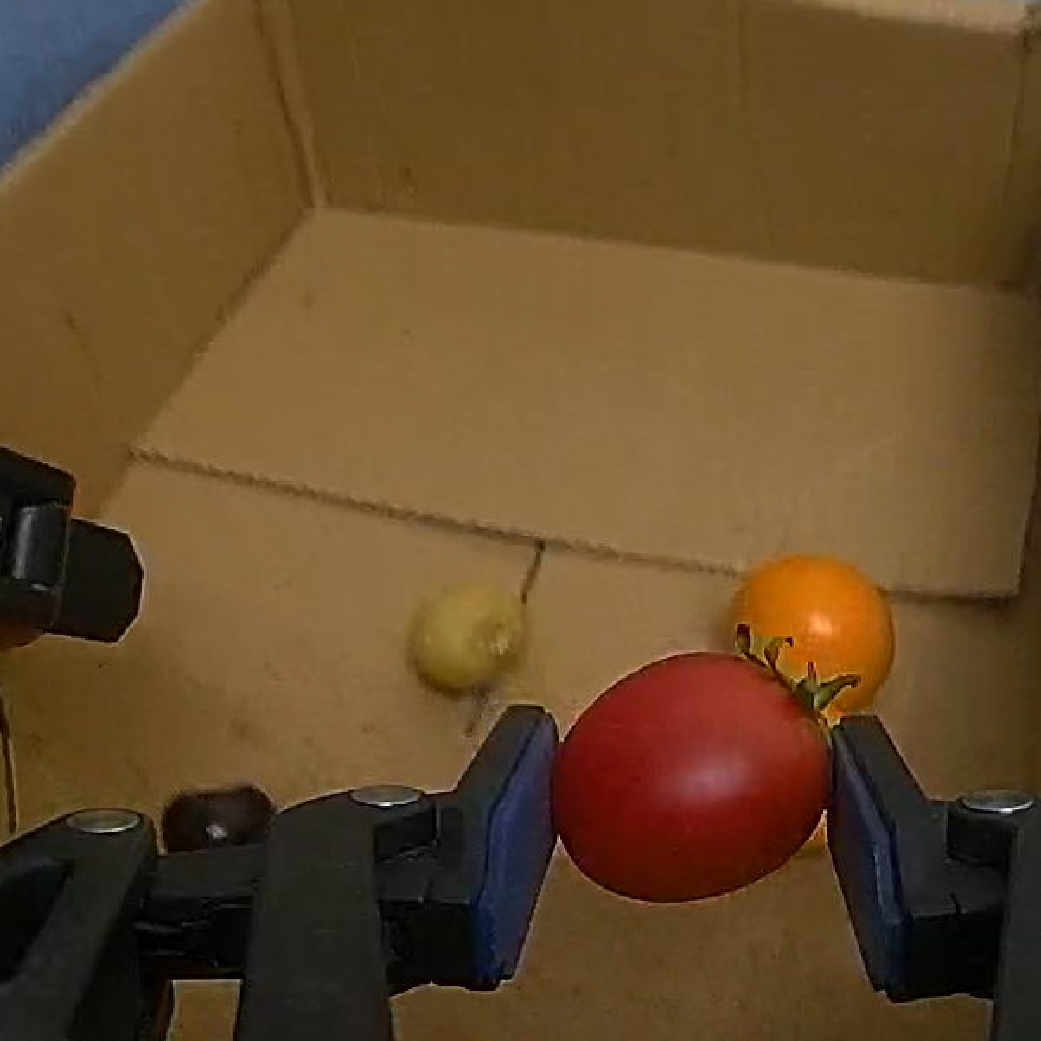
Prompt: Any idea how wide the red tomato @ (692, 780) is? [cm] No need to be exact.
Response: 3

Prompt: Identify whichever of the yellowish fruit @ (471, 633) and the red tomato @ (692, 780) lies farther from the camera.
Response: yellowish fruit

